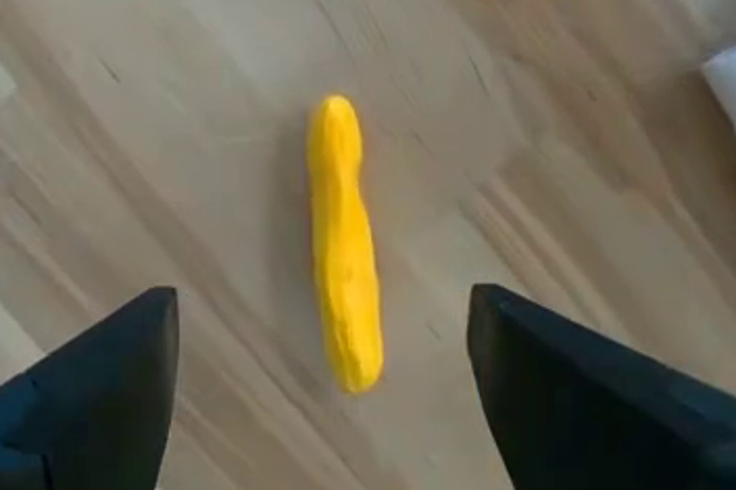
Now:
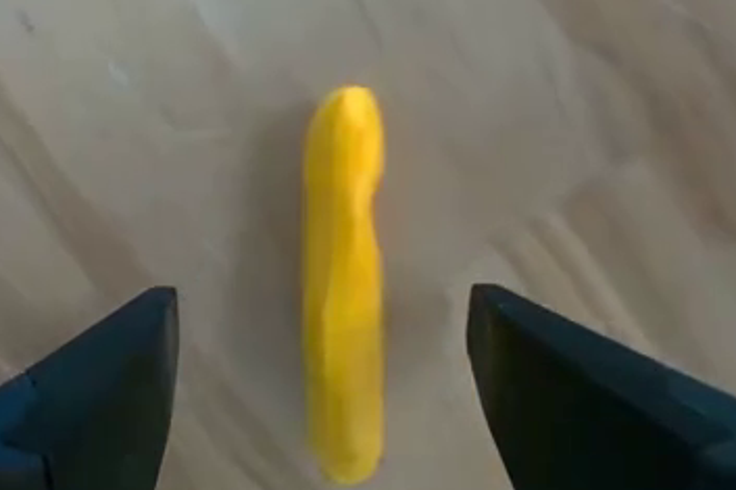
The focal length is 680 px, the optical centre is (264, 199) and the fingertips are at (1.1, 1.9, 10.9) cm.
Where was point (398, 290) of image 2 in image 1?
[384, 242]
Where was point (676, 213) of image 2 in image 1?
[586, 171]
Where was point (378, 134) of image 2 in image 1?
[356, 129]
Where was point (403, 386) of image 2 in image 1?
[394, 315]
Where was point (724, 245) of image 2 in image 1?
[629, 194]
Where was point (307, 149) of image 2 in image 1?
[308, 145]
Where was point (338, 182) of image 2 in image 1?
[332, 168]
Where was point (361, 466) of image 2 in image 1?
[366, 374]
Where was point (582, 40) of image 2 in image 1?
[498, 48]
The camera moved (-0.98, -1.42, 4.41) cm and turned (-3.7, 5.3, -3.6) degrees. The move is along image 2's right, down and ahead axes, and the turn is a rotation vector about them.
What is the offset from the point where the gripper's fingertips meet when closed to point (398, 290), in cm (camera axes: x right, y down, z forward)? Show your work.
In image 1: (384, 242)
Lens distortion: small
Corrected for the turn = (384, 242) rotated by (3.7, -5.3, 3.6) degrees = (318, 203)
Disparity in y = 203 - 290 = -87 px
Pixels from centre = 203 - 199 = 4 px
Depth = (focal length * move down - pixels from centre * move ahead) / disparity = (680 * (-1.42) - 4 * 4.41) / (-87) = (-965.6 - 17.64) / (-87) = -983.24 / (-87) = 11.3 cm
Right of the camera = (x - centre x) * depth / focal length = (398 - 264) * 11.3 / 680 = 2.2 cm
Down from the camera = (y - centre y) * depth / focal length = (290 - 199) * 11.3 / 680 = 1.5 cm
Offset = (right, down, depth) - fingertips = (2.2, 1.5, 11.3) - (1.1, 1.9, 10.9) = (1.1, -0.4, 0.4) cm
Between the fingers? yes
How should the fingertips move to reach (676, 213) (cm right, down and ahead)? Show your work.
In image 1: (586, 171)
Lens distortion: small
Corrected for the turn = (586, 171) rotated by (3.7, -5.3, 3.6) degrees = (515, 146)
Disparity in x = 515 - 676 = -161 px
Pixels from centre = 515 - 264 = 251 px
Depth = (focal length * move right - pixels from centre * move ahead) / disparity = (680 * (-0.98) - 251 * 4.41) / (-161) = (-666.4 - 1106.91) / (-161) = -1773.31 / (-161) = 11.0 cm
Right of the camera = (x - centre x) * depth / focal length = (676 - 264) * 11.0 / 680 = 6.7 cm
Down from the camera = (y - centre y) * depth / focal length = (213 - 199) * 11.0 / 680 = 0.2 cm
Offset = (right, down, depth) - fingertips = (6.7, 0.2, 11.0) - (1.1, 1.9, 10.9) = (5.6, -1.7, 0.1) cm
Between the fingers? no
